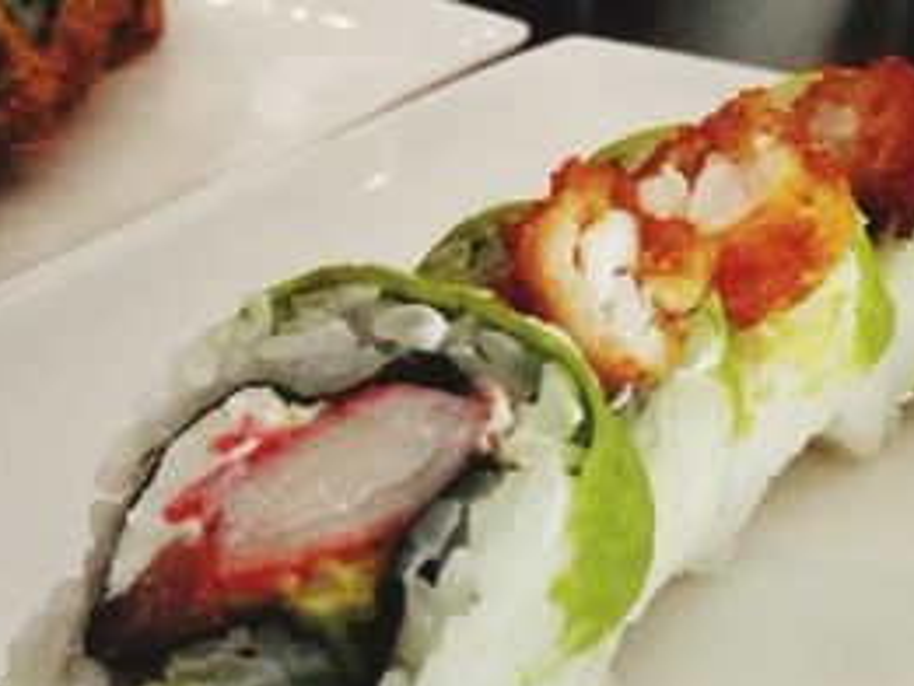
The vector from the shrimp topping located at [681, 239] to the piece of sushi located at [348, 575] has a length of 53 mm.
